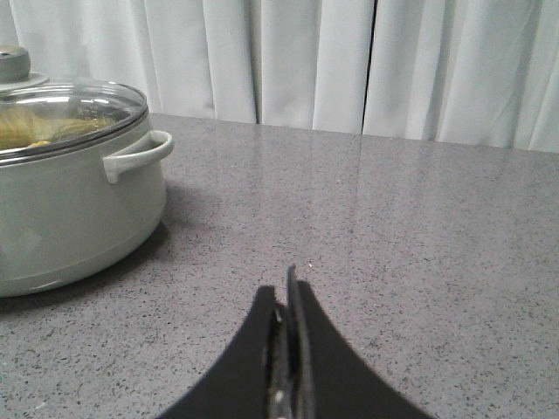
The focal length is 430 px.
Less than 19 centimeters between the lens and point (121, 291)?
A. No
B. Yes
A. No

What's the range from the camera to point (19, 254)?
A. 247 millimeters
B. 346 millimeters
B. 346 millimeters

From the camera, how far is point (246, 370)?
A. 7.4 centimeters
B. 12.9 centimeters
A. 7.4 centimeters

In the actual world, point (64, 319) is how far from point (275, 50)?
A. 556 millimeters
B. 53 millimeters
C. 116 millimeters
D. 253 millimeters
A. 556 millimeters

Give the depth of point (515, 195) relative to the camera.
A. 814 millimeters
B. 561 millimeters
B. 561 millimeters

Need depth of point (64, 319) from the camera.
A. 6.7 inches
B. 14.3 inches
B. 14.3 inches

